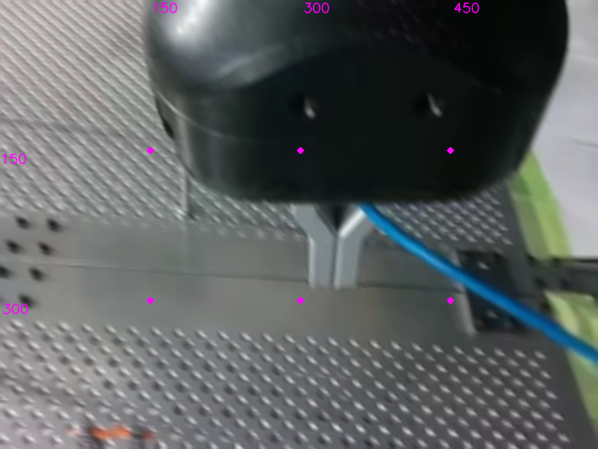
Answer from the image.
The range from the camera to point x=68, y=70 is 733 mm.
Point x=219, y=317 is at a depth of 518 mm.
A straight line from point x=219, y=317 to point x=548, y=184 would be 446 mm long.
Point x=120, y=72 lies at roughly 744 mm from the camera.
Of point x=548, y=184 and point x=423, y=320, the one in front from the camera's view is point x=423, y=320.
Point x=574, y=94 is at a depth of 842 mm.
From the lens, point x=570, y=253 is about 640 mm away.
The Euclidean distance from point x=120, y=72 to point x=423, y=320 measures 498 mm.
